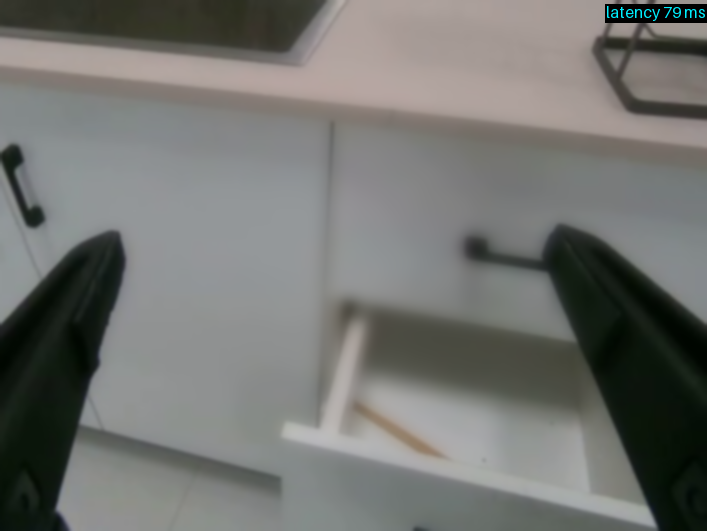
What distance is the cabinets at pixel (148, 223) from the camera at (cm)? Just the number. 58.8
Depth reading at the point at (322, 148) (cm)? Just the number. 49.6
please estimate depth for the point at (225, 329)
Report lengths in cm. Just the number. 67.0
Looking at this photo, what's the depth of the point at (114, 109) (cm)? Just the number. 50.6
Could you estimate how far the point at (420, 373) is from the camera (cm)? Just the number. 74.8
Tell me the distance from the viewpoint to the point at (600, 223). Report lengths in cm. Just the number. 50.1
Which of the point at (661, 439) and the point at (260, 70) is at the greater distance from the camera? point at (260, 70)
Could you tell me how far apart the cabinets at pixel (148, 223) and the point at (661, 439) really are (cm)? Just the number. 56.9
